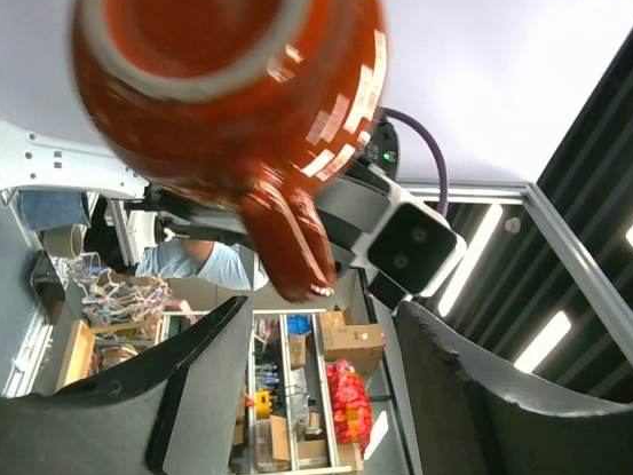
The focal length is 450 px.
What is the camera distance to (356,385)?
360.1 centimetres

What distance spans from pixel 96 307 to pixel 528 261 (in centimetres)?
299.2

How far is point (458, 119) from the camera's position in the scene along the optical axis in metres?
0.74

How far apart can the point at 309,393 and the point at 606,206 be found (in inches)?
98.32

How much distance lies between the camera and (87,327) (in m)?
3.21

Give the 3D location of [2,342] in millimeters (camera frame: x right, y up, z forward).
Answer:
(-472, -159, 675)

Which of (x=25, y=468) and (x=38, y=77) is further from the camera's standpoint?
(x=38, y=77)

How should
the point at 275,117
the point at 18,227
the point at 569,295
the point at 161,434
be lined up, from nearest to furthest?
the point at 161,434, the point at 275,117, the point at 18,227, the point at 569,295

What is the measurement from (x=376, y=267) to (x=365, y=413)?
353.1 cm

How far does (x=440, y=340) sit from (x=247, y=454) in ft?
11.64

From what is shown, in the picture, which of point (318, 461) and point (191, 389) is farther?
point (318, 461)

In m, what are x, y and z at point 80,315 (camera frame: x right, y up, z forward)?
(-1.609, -0.532, 3.060)

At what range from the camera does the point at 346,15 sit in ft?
0.33

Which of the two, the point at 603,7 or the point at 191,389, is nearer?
the point at 191,389

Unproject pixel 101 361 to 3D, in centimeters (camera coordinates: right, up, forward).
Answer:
(-157.2, -90.4, 326.6)

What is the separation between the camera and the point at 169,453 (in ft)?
0.24

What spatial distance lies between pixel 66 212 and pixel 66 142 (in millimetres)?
371

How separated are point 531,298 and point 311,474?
1994mm

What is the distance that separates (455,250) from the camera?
24.0 centimetres

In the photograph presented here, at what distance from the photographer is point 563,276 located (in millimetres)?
2316

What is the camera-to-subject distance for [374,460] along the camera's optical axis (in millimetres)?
3723

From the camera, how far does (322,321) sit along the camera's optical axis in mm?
3781

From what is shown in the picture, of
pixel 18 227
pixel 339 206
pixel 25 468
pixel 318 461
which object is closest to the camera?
pixel 25 468
